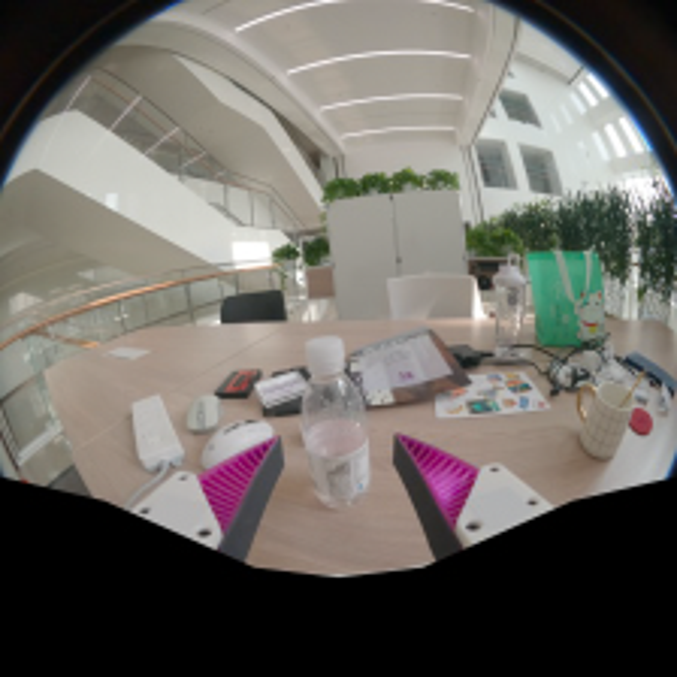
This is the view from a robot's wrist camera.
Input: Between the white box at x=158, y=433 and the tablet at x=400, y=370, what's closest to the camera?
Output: white box
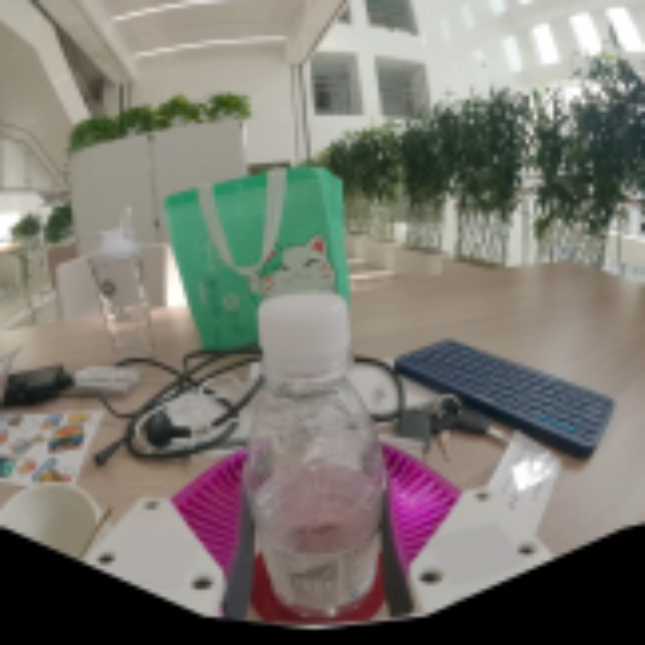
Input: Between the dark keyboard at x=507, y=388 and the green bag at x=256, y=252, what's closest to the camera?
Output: dark keyboard
